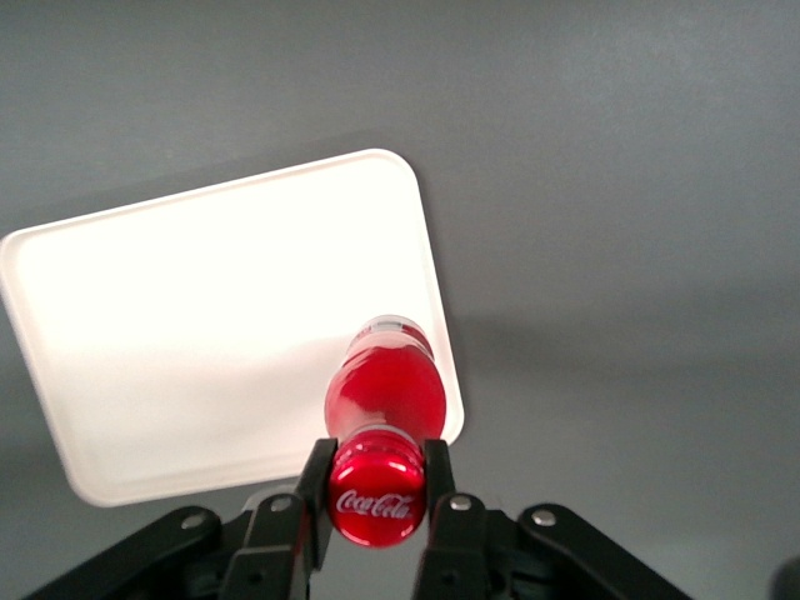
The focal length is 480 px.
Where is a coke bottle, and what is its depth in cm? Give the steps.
Position in the image: (384, 399)
Endpoints: (328, 431), (441, 431)
Apparent size = 441 - 328 = 113 px
True size ~ 4.2 cm
Depth = focal length * true size / apparent size = 480 * 4.2 / 113 = 17.8 cm
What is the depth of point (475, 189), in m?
0.399
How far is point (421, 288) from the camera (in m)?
0.413
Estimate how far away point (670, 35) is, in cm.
37.3
